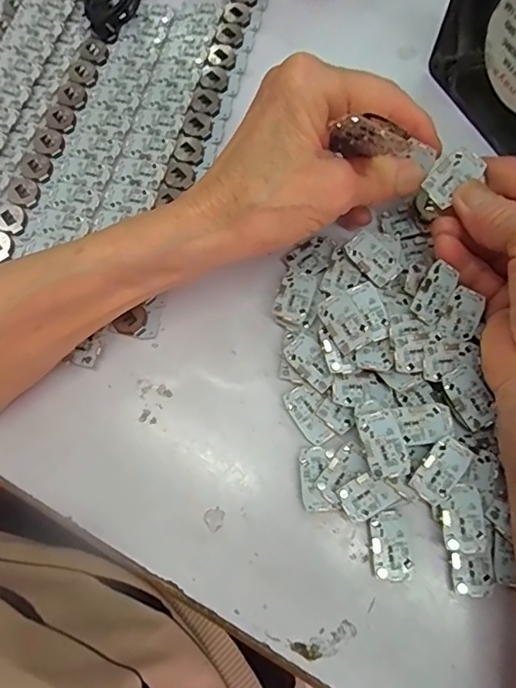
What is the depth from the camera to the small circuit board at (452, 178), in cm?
24.2
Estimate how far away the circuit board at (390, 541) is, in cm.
23.3
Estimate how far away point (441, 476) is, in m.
0.227
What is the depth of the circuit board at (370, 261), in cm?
26.2
